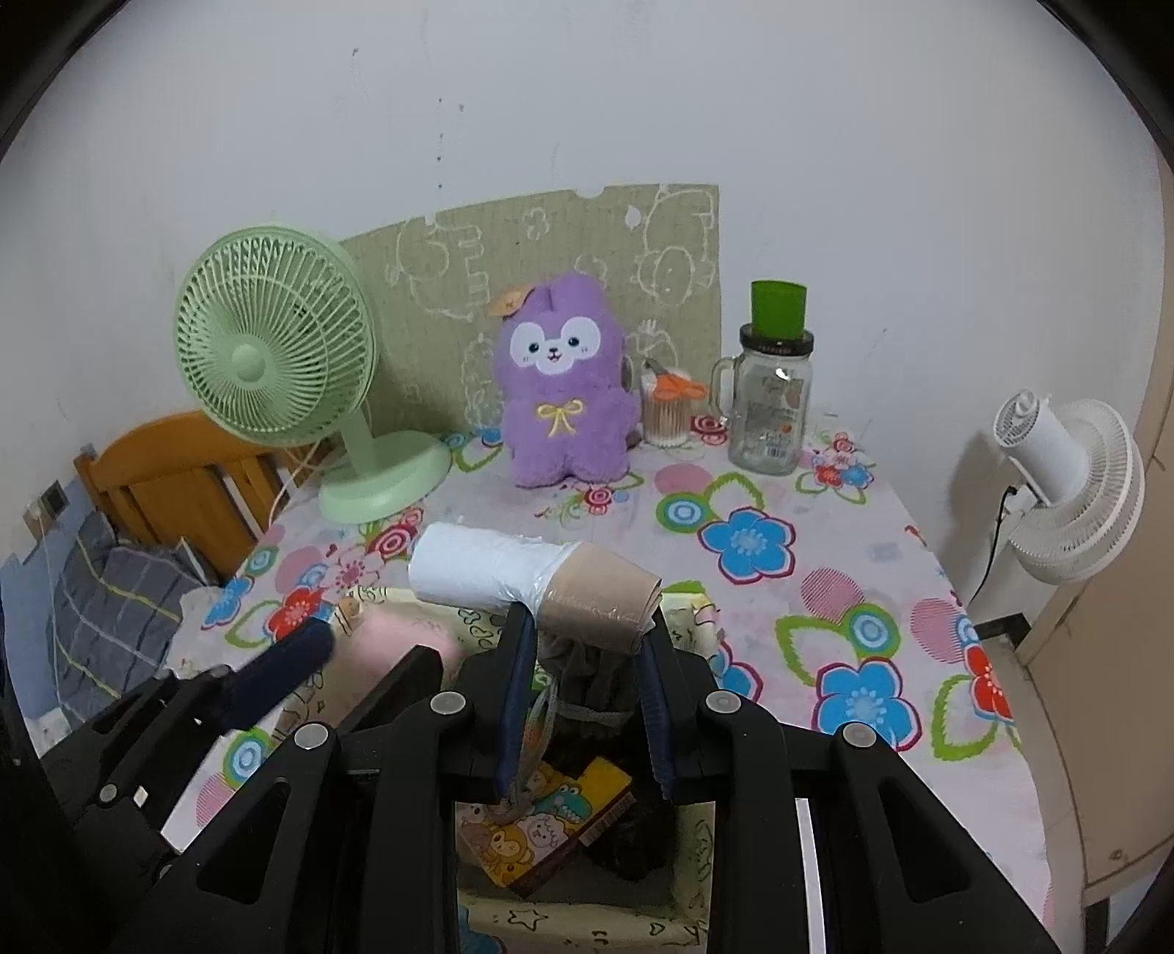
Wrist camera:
If a robot misplaced the green desk fan onto the green lid's location, which direction in the image fixes it, right or left?
left

To push the green lid off the farther of the photo's left and right edges, which side of it do I poke, right or left?
right

Measuring each object's horizontal distance from the right edge of the image, which is farther, the purple plush toy or the green desk fan?
the green desk fan

Centered and lined up on top of the green lid, would the purple plush toy extend past both ends of it?
yes

If someone wrote a plus sign in front of their answer for the length of the purple plush toy minus the length of the green lid, did they err?
no

Which would a tape measure from the camera show a bigger reading for, the purple plush toy or the green desk fan?
the purple plush toy

